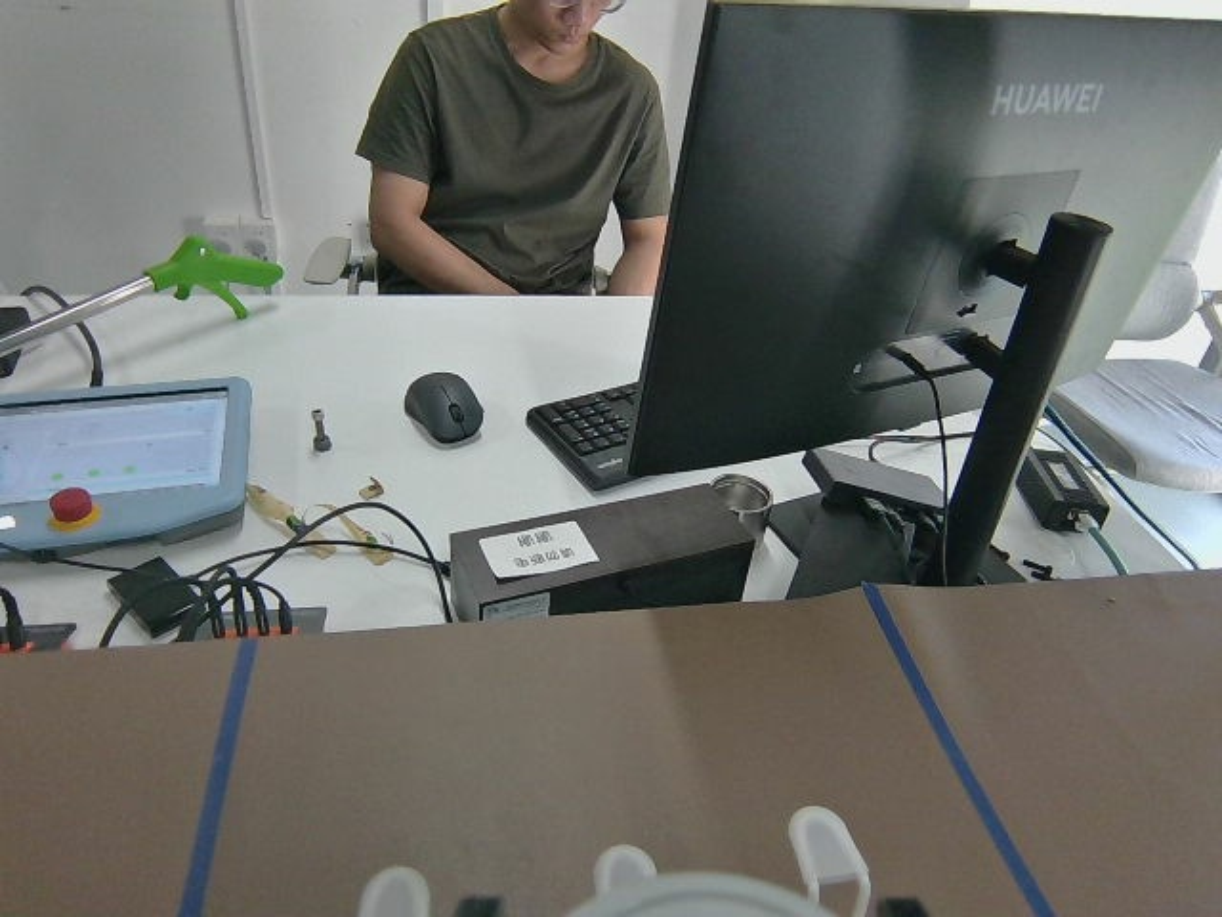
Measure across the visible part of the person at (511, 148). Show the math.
Physical span ~ 51.2 cm
Endpoints: (358, 148), (667, 148)
Span in the image = 667 - 358 = 309 px
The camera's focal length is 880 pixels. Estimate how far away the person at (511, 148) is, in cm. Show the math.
Distance = focal length * physical span / span in the image = 880 * 51.2 / 309 = 145.8 cm
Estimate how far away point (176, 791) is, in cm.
44.0
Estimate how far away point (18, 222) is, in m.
2.142
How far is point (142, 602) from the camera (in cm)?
65.8
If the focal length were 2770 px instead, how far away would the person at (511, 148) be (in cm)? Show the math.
Distance = focal length * physical span / span in the image = 2770 * 51.2 / 309 = 459.0 cm
